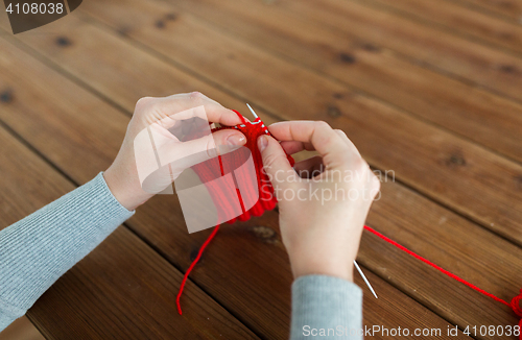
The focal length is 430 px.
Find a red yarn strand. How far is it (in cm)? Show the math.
Pixel: (435, 266)
Edge pixels: (364, 226), (511, 306)
Size in pixels = √((511 - 364)² + (306 - 226)²) = 167 px
Physical size ≈ 17.1 cm
Depth = focal length · physical size / size in pixels = 430 · 17.1 / 167 = 44.0 cm
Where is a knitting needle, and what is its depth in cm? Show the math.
Pixel: (355, 262)
Edge pixels: (246, 103), (376, 297)
Size in pixels = √((376 - 246)² + (297 - 103)²) = 234 px
Physical size ≈ 23.0 cm
Depth = focal length · physical size / size in pixels = 430 · 23.0 / 234 = 42.3 cm
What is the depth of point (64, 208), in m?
0.415
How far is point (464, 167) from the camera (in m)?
0.506
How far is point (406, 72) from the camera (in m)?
0.612
